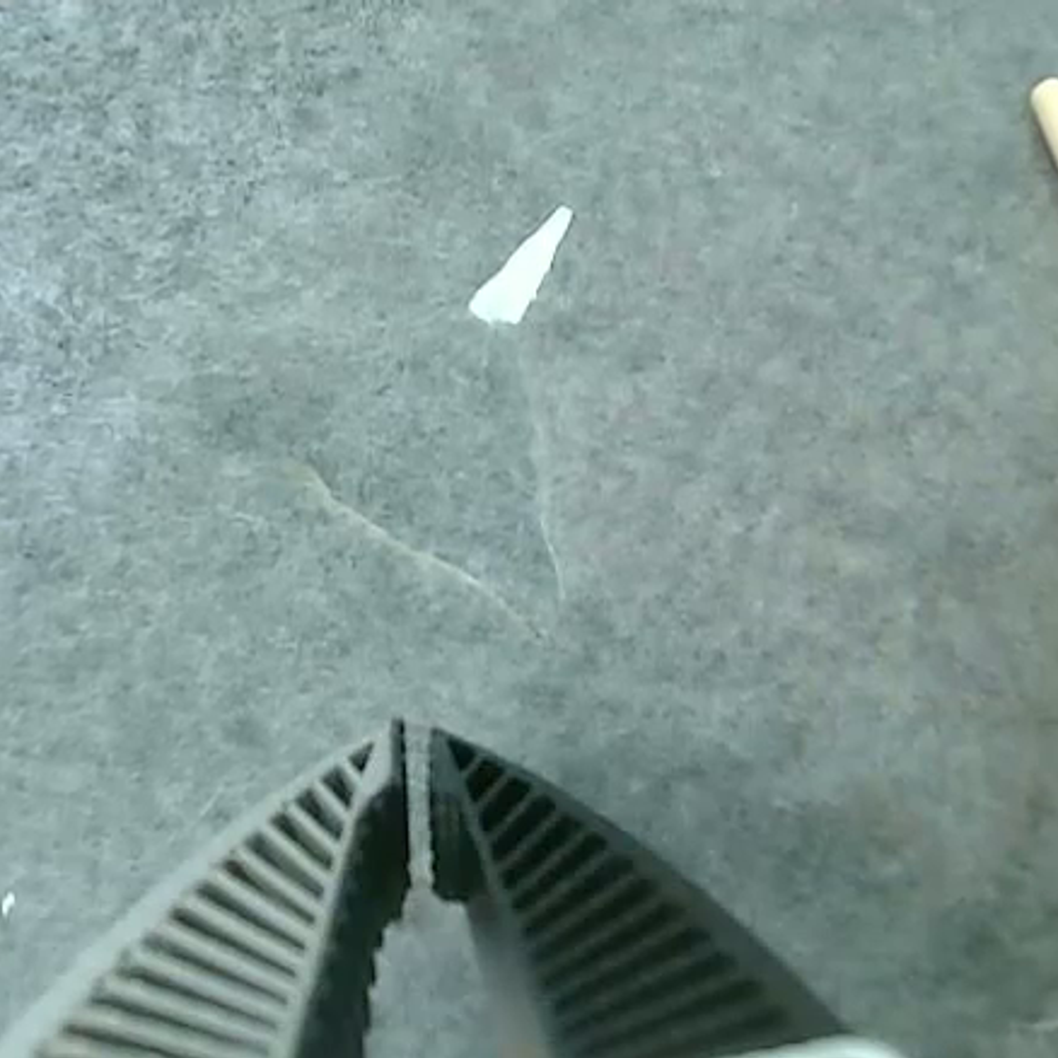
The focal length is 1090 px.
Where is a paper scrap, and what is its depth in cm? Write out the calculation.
Location: (522, 269)
Edge pixels: (483, 321), (566, 233)
Size in the image = sqrt((566 - 483)^2 + (321 - 233)^2) = 121 px
Physical size ≈ 2.1 cm
Depth = focal length * physical size / size in the image = 1090 * 2.1 / 121 = 18.9 cm
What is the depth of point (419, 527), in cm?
16.8
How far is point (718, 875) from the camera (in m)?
0.152
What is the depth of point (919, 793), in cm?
15.4
